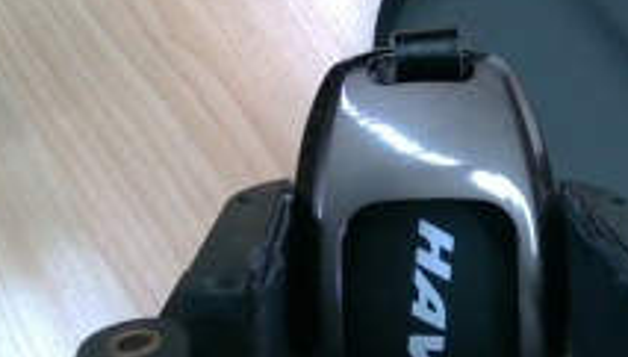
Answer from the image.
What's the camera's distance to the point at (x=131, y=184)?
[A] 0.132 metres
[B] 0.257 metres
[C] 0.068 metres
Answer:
[B]
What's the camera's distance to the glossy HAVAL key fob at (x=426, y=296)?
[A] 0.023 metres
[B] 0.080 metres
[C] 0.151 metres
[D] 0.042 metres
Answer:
[B]
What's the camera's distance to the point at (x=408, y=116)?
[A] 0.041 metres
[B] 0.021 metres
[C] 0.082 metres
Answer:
[C]
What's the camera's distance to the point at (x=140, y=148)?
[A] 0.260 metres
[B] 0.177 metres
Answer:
[A]
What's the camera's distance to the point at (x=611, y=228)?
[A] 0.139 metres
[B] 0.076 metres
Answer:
[B]
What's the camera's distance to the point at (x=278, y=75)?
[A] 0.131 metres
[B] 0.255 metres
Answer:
[B]
